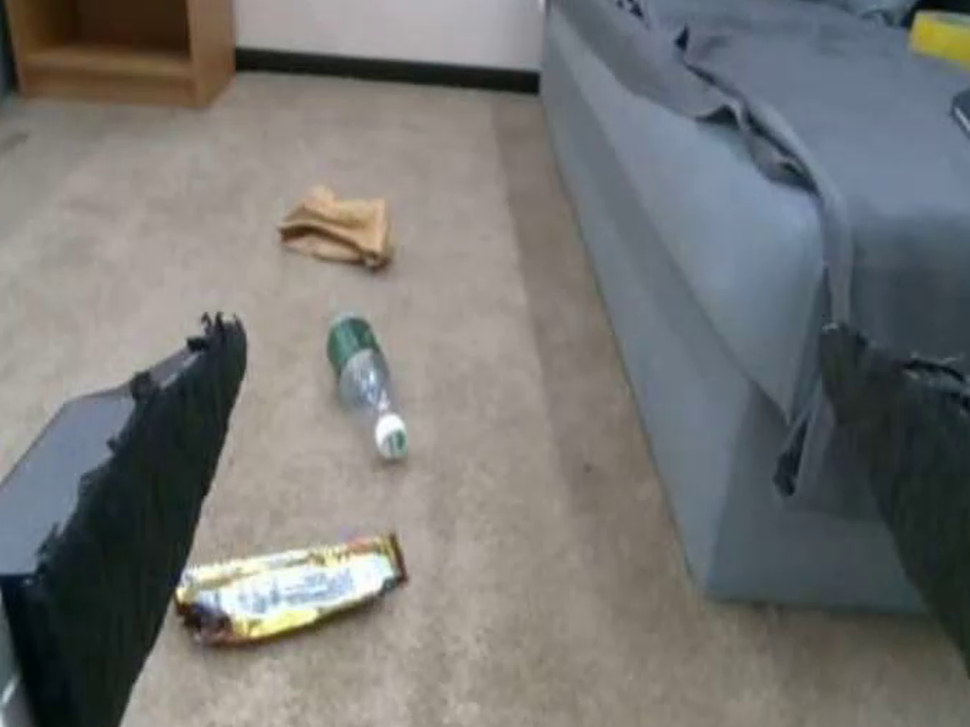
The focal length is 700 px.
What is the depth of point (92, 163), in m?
1.308
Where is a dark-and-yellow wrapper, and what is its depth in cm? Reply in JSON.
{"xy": [286, 585], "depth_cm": 59.6}
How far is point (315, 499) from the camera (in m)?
0.704
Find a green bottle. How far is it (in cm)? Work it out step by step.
Pixel: (364, 382)
Edge pixels: (340, 397), (391, 382)
Span in the image = √((391 − 340)² + (397 − 382)²) = 53 px
Physical span ≈ 5.9 cm
Distance = focal length × physical span / span in the image = 700 × 5.9 / 53 = 77.9 cm
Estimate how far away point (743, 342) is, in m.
0.550
